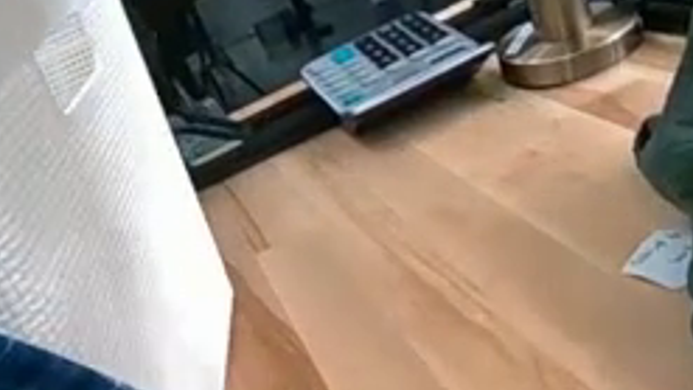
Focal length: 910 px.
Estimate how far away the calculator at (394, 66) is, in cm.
69.1
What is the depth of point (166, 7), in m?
1.135
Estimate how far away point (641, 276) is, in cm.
39.4
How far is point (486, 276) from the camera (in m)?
0.447
